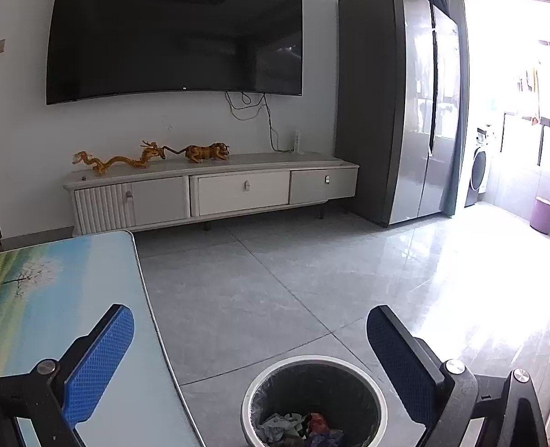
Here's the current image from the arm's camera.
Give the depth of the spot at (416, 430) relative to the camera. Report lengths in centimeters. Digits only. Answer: 53.8
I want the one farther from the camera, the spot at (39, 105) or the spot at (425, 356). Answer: spot at (39, 105)
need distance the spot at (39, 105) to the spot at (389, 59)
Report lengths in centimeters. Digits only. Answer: 212.6
